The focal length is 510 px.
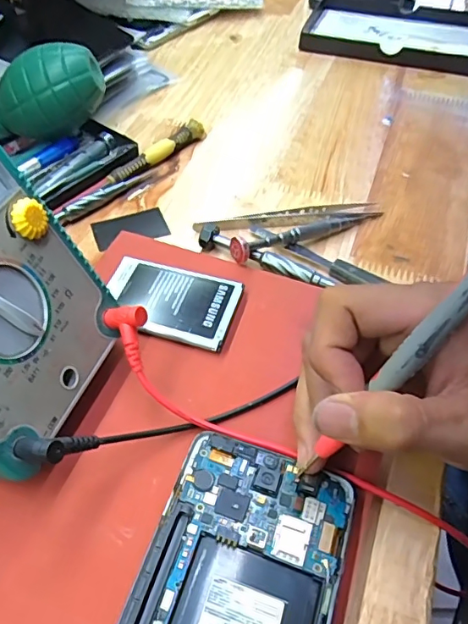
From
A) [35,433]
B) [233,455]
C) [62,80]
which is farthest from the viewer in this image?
[62,80]

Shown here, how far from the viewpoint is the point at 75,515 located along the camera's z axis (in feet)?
0.72

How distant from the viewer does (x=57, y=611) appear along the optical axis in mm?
193

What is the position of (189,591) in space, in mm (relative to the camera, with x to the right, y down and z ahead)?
(-19, 116, 203)

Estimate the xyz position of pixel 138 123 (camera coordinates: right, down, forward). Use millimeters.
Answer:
(-86, -165, 453)

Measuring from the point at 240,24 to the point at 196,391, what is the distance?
0.48 meters

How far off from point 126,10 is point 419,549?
1.906 ft

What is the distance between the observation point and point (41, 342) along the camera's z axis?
221 mm

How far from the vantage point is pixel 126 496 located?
0.746 feet

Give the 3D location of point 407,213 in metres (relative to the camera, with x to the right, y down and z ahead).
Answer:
(0.121, -0.069, 0.387)

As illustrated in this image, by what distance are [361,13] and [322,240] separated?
382 millimetres

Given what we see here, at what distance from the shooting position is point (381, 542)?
0.23 meters

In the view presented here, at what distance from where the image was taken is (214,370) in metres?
0.28

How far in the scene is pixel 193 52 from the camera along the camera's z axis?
54.7cm

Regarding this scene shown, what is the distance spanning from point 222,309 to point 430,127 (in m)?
0.28

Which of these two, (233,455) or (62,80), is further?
(62,80)

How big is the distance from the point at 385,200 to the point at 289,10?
0.35 meters

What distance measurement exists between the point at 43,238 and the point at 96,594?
0.16m

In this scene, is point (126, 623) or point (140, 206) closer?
point (126, 623)

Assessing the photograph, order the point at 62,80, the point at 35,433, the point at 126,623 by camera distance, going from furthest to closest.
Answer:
the point at 62,80 → the point at 35,433 → the point at 126,623

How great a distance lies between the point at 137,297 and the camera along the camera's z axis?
0.30 meters

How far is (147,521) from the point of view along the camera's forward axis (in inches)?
8.73
